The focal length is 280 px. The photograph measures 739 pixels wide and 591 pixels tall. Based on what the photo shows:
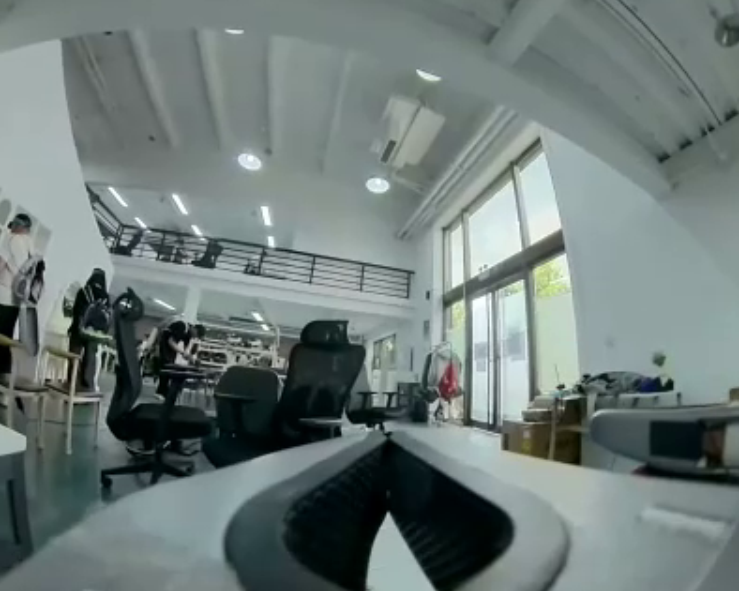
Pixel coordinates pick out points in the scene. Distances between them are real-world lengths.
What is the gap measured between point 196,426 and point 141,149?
25.360 feet

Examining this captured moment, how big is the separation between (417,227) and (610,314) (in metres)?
5.137

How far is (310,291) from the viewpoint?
6282 millimetres

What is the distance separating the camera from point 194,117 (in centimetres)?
528.8

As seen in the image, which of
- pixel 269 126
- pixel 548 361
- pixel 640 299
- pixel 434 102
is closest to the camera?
pixel 640 299

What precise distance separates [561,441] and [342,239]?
597.4 cm

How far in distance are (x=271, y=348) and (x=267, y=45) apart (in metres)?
5.981

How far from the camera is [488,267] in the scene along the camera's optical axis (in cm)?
456.3

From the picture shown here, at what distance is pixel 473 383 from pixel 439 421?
2.949ft

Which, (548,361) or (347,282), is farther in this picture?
(347,282)

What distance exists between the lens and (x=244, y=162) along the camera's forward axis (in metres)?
5.233

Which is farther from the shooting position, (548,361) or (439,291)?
(439,291)

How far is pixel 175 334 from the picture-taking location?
399.9cm

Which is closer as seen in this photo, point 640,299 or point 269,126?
point 640,299

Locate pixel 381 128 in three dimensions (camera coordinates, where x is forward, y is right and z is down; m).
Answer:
(4.777, 0.206, -3.093)

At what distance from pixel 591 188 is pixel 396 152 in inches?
142.48

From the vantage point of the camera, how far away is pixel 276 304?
6.566 metres

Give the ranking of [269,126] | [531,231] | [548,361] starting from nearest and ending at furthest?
[548,361] → [531,231] → [269,126]

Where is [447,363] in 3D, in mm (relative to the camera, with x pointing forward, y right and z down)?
(4785, 1359, 1191)

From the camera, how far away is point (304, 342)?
5.408 ft

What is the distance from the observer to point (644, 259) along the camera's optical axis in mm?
1849

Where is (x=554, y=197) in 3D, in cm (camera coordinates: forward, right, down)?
(331.6, 251.1, -133.8)

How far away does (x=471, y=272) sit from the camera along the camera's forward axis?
516.1cm
